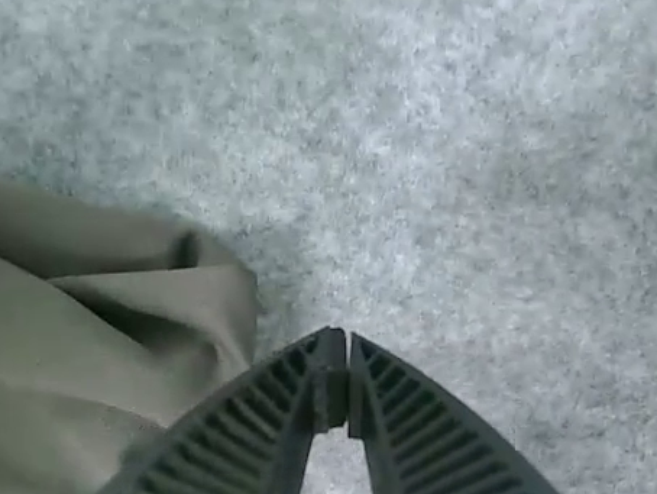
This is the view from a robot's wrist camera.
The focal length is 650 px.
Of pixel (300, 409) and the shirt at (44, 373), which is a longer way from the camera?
The farther one is the shirt at (44, 373).

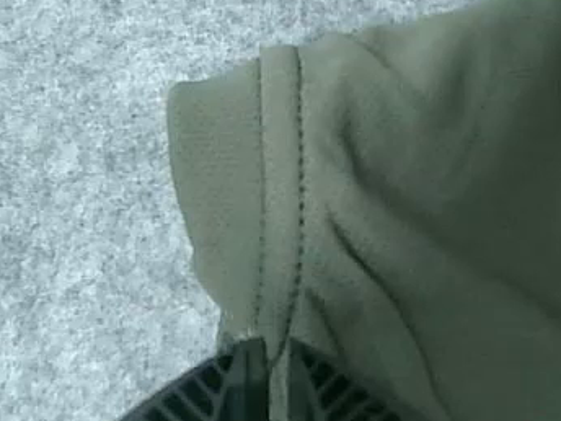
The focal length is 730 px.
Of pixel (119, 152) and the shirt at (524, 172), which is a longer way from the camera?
The farther one is pixel (119, 152).

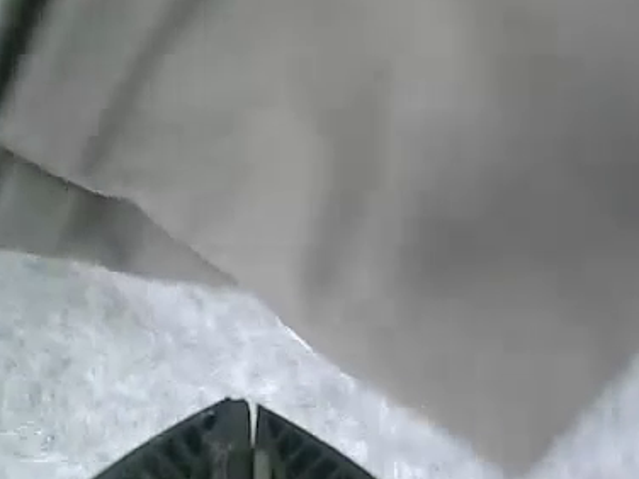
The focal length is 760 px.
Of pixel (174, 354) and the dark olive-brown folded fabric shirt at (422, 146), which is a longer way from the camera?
The farther one is pixel (174, 354).

